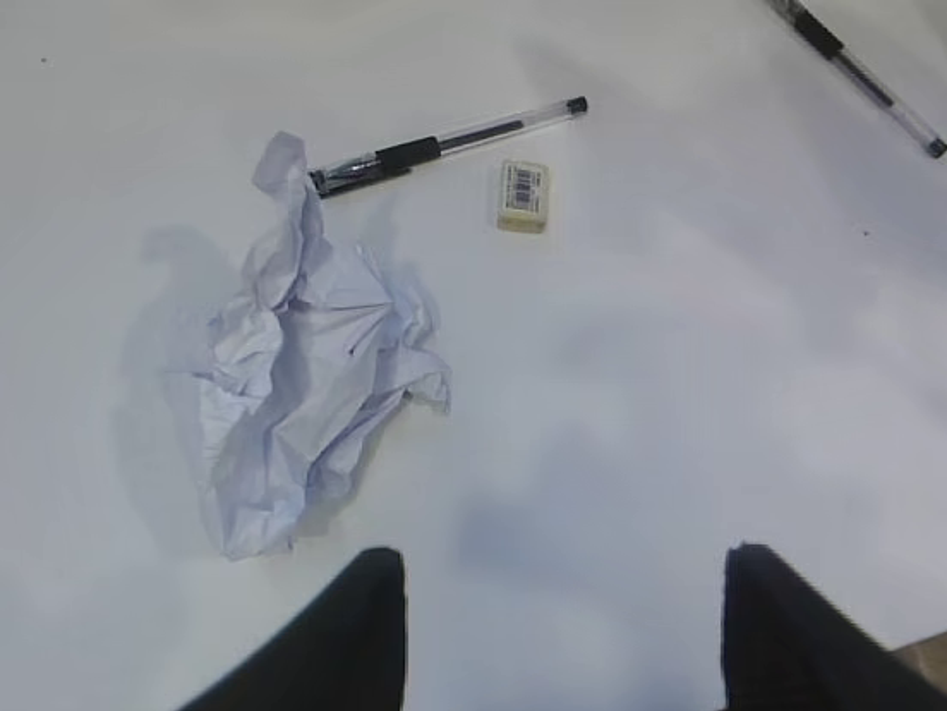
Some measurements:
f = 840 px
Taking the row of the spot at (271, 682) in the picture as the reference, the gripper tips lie above it.
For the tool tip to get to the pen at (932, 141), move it 20.5 cm right, 2.9 cm up and 38.3 cm forward.
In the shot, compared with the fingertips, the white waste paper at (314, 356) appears higher.
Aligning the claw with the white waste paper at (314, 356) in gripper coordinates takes 8.6 cm left and 2.5 cm down.
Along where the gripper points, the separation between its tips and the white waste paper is 17.9 cm.
